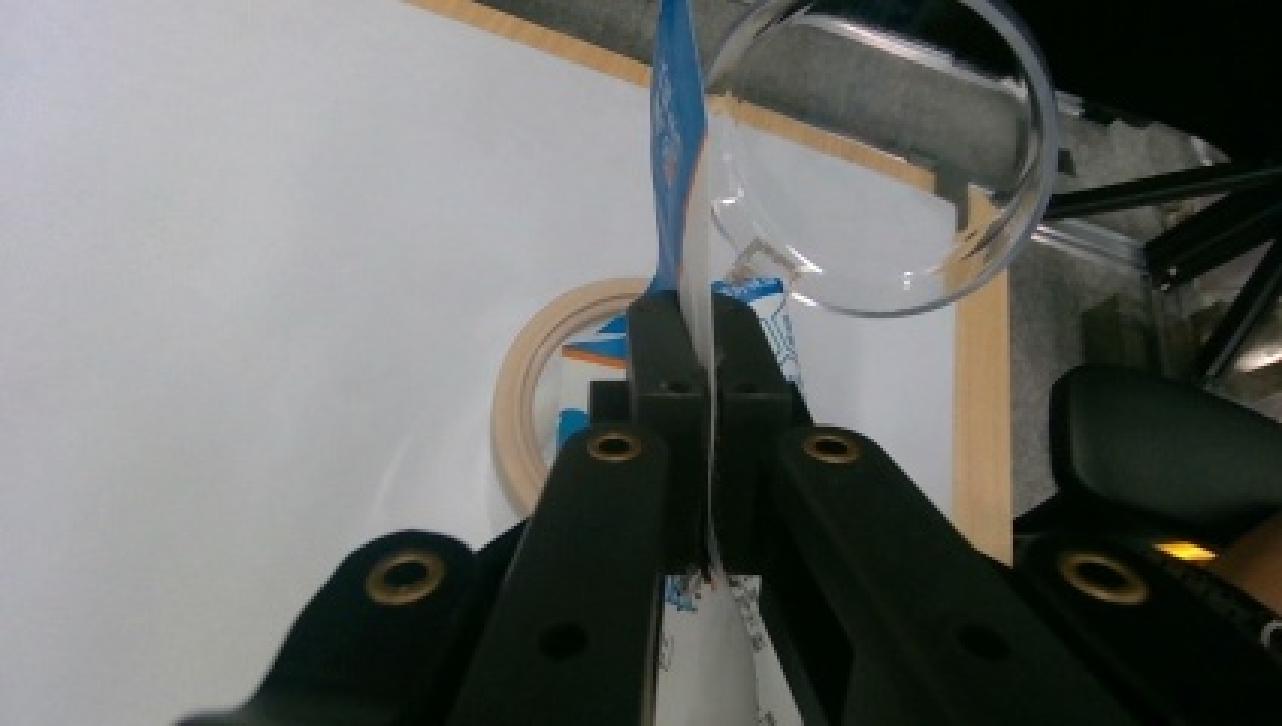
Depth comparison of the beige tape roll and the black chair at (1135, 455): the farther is the black chair.
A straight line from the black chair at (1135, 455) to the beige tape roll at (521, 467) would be 38 cm long.
